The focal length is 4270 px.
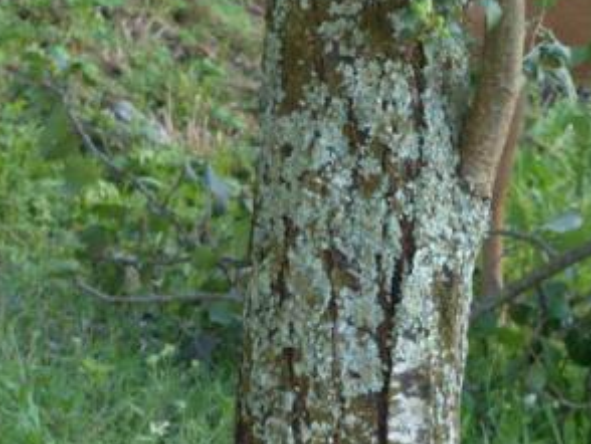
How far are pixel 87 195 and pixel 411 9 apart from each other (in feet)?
26.0

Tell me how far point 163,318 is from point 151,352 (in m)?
0.42

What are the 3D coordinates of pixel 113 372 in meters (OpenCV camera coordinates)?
(-0.52, 0.43, 12.12)

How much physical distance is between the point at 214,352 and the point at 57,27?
18.1 ft

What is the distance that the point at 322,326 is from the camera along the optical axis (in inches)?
300

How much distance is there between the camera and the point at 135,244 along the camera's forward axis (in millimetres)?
13393

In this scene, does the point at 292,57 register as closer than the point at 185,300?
Yes

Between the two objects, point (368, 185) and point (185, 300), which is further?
point (185, 300)

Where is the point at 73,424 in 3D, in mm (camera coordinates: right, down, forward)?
(-595, 544, 11436)

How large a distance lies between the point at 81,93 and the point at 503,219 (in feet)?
6.94

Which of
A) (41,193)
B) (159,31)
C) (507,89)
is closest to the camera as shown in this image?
(507,89)

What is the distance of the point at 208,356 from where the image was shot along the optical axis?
1251 centimetres

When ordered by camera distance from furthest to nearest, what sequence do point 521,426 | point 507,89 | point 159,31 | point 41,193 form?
1. point 159,31
2. point 41,193
3. point 521,426
4. point 507,89

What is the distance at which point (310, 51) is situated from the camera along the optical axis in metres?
7.61

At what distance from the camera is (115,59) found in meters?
17.9

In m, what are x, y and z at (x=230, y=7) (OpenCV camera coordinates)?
(-0.30, -0.99, 19.64)

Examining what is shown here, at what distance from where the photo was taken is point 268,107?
25.6 feet

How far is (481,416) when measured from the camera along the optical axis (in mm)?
12420

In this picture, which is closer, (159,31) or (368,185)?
(368,185)

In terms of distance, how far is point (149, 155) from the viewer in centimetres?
1576

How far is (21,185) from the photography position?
14960 millimetres

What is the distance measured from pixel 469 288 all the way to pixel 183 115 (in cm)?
958

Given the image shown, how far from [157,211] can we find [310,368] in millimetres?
5468
